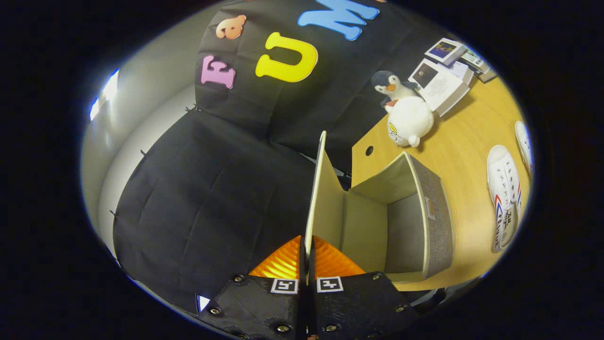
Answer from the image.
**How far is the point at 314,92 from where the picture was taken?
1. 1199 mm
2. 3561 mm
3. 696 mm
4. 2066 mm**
3

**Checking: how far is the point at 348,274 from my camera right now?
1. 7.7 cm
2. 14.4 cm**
1

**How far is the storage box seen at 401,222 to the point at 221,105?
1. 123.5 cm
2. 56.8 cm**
1

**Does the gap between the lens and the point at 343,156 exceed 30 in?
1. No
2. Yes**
2

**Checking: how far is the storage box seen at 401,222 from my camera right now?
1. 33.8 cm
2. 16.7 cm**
1

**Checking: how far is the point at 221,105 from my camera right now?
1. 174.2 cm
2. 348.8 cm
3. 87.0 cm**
3

